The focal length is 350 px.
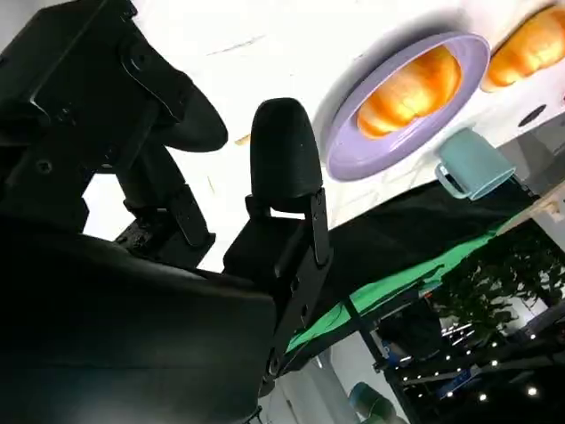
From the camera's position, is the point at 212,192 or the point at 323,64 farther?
the point at 212,192

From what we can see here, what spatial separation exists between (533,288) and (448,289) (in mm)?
827

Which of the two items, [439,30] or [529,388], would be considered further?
[529,388]

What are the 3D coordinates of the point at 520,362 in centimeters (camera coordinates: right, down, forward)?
(297.3, 188.3, 429.2)

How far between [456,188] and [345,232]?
1.591 ft

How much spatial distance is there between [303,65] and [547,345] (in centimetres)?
523.6

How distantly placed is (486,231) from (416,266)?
25.4 cm

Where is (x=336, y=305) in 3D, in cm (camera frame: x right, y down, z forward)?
(14.6, 25.4, 93.8)

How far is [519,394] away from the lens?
4228 mm

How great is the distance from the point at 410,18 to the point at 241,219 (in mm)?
271

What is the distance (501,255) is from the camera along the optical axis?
3.81 m

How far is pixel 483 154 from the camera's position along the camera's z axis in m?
0.52

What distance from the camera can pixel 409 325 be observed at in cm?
298.9

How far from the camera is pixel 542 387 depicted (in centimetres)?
410.0

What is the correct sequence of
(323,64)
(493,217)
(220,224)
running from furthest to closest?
(493,217)
(220,224)
(323,64)

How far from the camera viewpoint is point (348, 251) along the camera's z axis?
988 millimetres

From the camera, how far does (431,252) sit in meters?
1.01

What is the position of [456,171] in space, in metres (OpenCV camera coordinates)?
(0.275, -0.064, 0.548)

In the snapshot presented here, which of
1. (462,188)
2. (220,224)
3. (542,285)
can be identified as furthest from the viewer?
(542,285)

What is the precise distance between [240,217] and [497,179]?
0.41 meters

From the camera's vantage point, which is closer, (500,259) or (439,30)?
(439,30)

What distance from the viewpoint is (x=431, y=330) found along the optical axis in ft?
9.66

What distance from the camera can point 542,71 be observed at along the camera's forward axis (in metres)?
0.51
